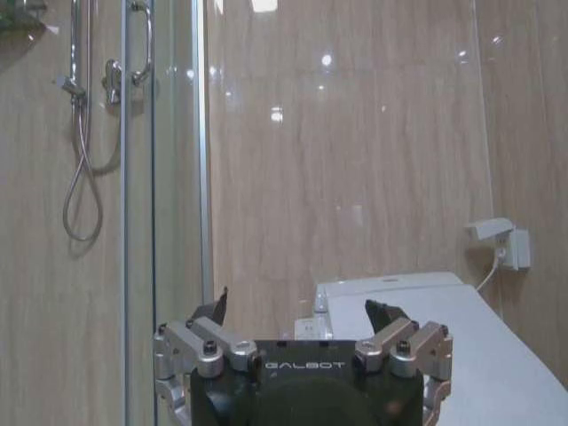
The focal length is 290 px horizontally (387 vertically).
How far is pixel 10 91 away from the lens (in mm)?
1010

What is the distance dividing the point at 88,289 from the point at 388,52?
48.23 inches

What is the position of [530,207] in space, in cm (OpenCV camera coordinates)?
(74.0, -2.3, 86.6)

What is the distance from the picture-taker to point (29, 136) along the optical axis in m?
1.00

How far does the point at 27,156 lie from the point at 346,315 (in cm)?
113.8

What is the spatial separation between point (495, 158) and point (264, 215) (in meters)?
0.83

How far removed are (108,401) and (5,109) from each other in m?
0.84

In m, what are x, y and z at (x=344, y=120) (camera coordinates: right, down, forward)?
(0.207, -0.263, 1.038)

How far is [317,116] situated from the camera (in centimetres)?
103.9

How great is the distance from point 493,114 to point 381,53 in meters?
0.42

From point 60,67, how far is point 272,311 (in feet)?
3.26

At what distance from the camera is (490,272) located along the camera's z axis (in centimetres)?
90.5

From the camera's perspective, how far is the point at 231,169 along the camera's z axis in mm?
1024

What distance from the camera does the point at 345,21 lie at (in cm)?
106.7

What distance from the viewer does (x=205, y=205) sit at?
93.1cm

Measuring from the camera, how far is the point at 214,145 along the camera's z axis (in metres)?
1.03

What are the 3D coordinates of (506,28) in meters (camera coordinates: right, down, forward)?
(0.711, -0.458, 0.922)

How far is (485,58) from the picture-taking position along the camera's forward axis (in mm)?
1025
